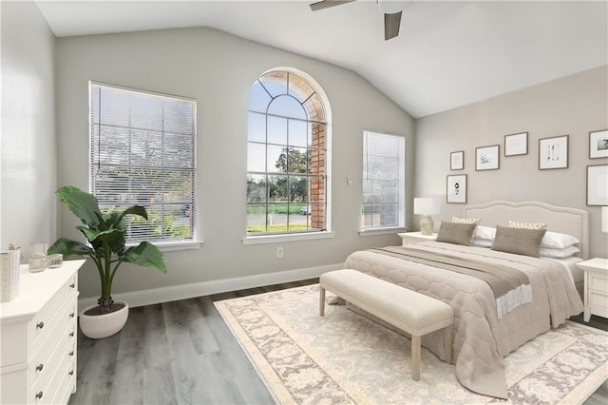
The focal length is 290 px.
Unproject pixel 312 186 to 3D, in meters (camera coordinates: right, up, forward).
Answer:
(0.13, 0.25, 4.58)

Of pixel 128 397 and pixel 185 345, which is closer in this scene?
pixel 128 397

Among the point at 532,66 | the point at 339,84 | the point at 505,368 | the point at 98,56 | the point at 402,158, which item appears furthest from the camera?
the point at 402,158

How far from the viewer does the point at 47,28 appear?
254 cm

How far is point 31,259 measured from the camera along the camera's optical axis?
1.62m

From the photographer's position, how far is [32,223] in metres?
2.18

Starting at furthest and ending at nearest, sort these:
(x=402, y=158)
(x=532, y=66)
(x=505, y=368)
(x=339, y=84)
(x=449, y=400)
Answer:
(x=402, y=158)
(x=339, y=84)
(x=532, y=66)
(x=505, y=368)
(x=449, y=400)

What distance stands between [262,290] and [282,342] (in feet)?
4.55

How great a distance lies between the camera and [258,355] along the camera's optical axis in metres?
2.26

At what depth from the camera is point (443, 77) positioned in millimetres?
4207

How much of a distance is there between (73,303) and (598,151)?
507cm

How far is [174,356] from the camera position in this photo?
7.40 ft

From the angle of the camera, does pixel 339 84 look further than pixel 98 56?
Yes

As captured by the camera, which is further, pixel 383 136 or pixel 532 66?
pixel 383 136

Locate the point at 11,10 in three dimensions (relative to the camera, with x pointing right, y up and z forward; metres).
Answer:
(-1.85, 1.21, 1.83)

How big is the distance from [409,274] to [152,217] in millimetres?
2842

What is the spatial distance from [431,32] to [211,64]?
2.74 meters

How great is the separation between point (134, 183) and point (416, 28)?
12.4 ft

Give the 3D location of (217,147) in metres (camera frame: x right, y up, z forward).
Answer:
(-1.09, 0.68, 3.62)

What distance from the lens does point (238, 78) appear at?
3.77 meters

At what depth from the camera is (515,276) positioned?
7.99ft

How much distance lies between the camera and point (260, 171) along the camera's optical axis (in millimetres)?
4074

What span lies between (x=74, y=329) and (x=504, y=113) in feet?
17.2
